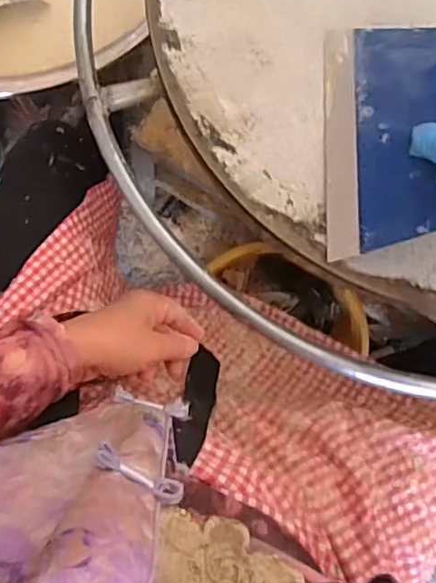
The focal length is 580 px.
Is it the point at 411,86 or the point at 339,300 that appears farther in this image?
the point at 339,300

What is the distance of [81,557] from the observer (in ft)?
0.674

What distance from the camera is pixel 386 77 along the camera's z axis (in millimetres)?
461

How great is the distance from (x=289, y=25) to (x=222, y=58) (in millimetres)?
66

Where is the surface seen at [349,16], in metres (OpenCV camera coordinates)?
(0.114, -0.241, 0.495)

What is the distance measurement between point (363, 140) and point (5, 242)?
334mm

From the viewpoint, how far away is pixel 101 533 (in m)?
0.218

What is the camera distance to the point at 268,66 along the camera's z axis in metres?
0.487

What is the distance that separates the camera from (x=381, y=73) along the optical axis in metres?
0.463

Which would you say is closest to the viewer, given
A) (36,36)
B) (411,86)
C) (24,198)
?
(411,86)

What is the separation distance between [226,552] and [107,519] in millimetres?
86

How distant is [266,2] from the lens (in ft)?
1.606

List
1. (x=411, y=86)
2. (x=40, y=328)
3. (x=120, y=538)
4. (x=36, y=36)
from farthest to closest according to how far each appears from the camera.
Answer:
1. (x=36, y=36)
2. (x=411, y=86)
3. (x=40, y=328)
4. (x=120, y=538)

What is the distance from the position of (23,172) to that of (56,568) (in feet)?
1.416

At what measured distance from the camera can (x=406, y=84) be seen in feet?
1.491

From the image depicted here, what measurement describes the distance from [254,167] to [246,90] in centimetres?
6.7

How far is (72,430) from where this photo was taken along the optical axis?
11.93 inches

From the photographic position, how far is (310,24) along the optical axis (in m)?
0.492

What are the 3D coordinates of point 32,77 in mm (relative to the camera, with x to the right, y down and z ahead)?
(-235, -270, 683)

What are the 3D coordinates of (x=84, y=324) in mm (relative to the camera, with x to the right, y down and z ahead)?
(-99, 23, 424)

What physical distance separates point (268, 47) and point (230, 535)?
38.0cm

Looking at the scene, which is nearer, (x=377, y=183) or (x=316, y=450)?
(x=377, y=183)

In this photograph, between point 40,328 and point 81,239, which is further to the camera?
point 81,239
